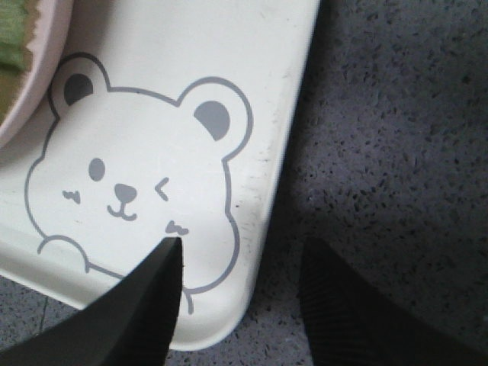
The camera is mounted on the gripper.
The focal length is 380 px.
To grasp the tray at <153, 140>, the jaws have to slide left.
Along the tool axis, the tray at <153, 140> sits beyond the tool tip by 5.9 cm.
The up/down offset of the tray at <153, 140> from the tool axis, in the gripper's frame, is 2.4 cm up.
